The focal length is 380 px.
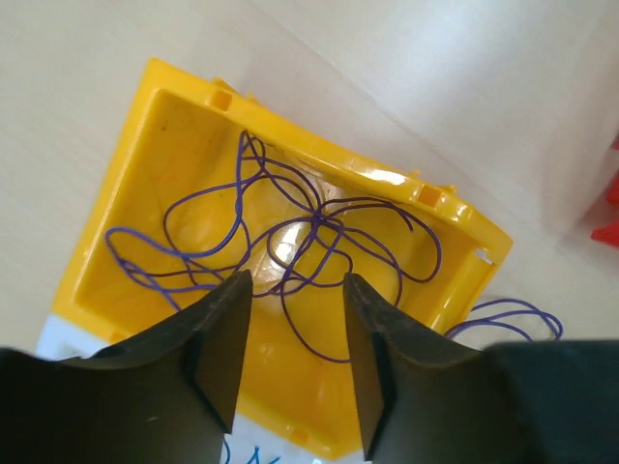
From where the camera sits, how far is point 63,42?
229 mm

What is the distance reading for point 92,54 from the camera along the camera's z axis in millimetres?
228

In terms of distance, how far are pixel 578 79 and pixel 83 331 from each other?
0.274m

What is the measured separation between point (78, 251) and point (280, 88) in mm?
136

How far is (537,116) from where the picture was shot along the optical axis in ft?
0.670

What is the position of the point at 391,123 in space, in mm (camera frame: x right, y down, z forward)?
(45, -65, 214)

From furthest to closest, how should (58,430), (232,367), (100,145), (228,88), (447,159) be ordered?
(100,145) → (447,159) → (228,88) → (232,367) → (58,430)

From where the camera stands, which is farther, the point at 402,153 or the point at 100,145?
the point at 100,145

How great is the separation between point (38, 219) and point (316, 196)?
0.186m

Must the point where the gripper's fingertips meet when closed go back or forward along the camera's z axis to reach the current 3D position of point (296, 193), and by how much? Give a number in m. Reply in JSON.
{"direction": "forward", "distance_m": 0.070}

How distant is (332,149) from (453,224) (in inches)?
2.16

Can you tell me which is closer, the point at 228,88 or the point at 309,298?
the point at 228,88

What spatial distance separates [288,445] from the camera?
0.160 m

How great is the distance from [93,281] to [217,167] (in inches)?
3.68

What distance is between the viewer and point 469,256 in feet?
0.573

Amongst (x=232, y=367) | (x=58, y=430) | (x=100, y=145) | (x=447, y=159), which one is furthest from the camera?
(x=100, y=145)

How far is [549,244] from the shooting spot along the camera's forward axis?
0.212 meters

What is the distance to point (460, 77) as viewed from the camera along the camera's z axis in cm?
20.6

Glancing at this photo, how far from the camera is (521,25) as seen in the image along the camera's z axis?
199 millimetres

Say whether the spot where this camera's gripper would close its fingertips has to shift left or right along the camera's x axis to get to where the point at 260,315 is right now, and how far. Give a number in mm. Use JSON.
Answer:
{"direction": "left", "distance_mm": 25}

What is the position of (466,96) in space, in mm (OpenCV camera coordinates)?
(85, -78, 207)

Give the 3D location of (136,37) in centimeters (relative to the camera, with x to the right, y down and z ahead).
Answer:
(-10.5, -12.0, 22.4)

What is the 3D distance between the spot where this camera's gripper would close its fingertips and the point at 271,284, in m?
0.082

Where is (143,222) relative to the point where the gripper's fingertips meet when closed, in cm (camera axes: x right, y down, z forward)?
(-7.4, -2.3, 2.9)

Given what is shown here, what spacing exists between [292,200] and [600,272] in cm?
17.9

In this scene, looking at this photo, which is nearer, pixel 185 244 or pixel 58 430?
pixel 58 430

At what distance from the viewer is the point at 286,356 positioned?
0.205m
